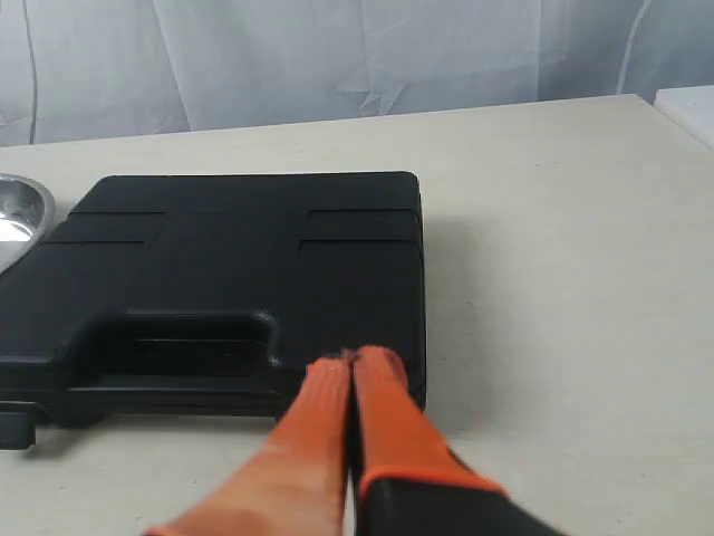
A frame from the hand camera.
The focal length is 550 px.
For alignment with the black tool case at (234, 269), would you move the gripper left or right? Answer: Left
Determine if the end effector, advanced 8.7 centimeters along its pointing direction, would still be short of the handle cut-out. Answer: Yes
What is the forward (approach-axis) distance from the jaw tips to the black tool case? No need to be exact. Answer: About 21 centimeters
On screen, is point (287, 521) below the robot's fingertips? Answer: Yes
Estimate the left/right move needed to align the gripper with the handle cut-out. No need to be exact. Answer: Left: 9 centimeters
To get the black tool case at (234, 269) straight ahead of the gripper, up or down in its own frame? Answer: Down
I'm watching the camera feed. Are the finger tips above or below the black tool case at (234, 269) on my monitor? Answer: Below
